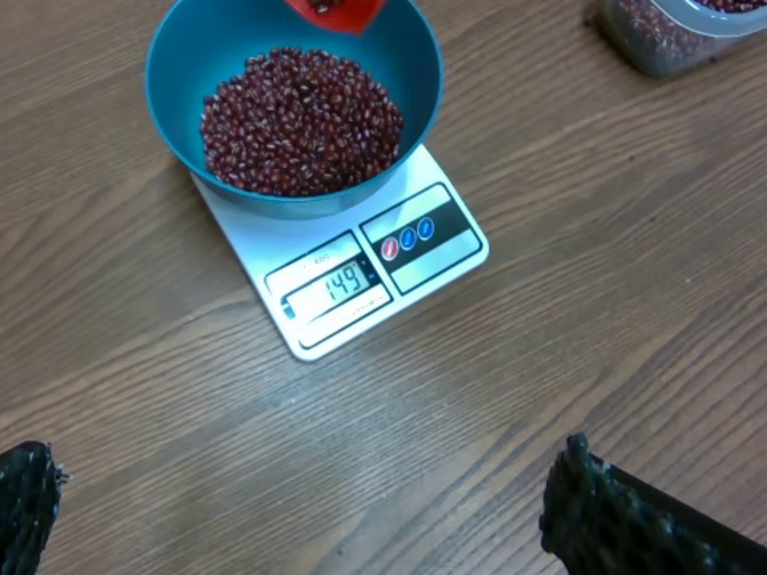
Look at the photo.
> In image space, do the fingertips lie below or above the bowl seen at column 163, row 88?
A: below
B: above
A
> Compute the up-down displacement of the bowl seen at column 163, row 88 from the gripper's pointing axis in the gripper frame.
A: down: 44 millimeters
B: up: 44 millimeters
B
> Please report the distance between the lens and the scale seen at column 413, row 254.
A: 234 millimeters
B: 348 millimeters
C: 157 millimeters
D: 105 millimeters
B
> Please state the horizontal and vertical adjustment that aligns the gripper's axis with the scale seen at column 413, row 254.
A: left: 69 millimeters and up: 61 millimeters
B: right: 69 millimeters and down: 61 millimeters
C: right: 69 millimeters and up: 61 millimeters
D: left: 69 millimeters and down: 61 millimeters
B
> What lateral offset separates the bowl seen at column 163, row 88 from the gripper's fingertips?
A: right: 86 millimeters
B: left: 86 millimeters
B
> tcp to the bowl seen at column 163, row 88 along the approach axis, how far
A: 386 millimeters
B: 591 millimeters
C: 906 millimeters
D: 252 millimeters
D
